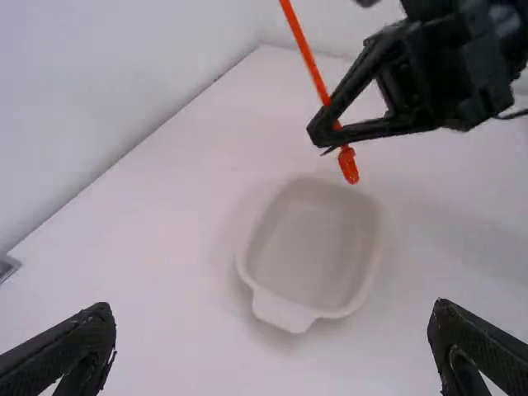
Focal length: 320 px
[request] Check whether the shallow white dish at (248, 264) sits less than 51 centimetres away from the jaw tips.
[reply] yep
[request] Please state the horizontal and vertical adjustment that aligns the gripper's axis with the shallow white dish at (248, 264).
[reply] left 2.6 centimetres, down 15.2 centimetres
